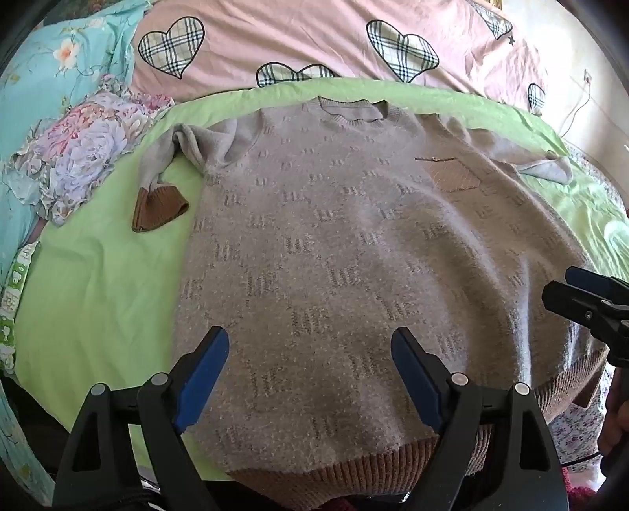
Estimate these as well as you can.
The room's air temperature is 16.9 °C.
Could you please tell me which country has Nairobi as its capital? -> Kenya
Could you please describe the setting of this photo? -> A sweater is laid out on a bed with colourful bedding.
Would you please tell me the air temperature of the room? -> 16.9 °C
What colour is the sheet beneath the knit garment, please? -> Light green
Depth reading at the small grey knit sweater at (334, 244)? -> Depth: 8.2 inches.
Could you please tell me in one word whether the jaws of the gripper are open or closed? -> Open
